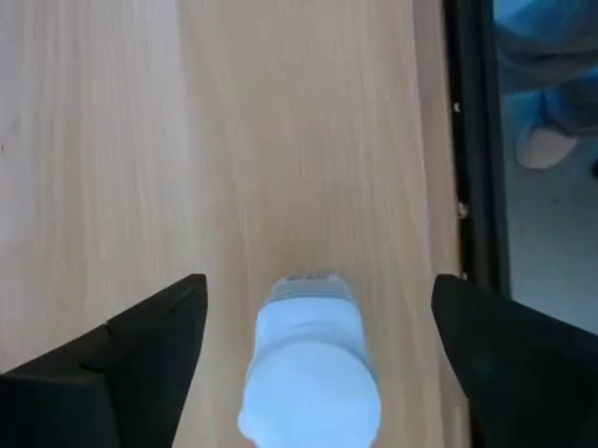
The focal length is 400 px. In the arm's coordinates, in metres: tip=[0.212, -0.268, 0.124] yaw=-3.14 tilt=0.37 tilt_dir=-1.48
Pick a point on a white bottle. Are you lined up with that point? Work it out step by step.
White bottle: at (309, 381)
Where the gripper would land: (311, 275)
Gap right in the picture ≈ -0.003 m
Gap up in the picture ≈ -0.024 m
Picture right, in the arm's axes = (cos(yaw), sin(yaw)) = (cos(-3.14), sin(-3.14)) = (-1.000, -0.002)
Picture up, in the arm's axes = (-sin(yaw), cos(yaw)) = (0.002, -1.000)
Move = gap right * picture right + gap up * picture up = -0.003 * (-1.000, -0.002) + (-0.024) * (0.002, -1.000) = (0.003, 0.024) m
Target = tip + move = (0.212, -0.268) + (0.003, 0.024) = (0.215, -0.244) m
Length of the move = sqrt(0.003^2 + 0.024^2) = 0.024 m
Lined up (within 0.02 m)? 0.024 >= 0.02, so no
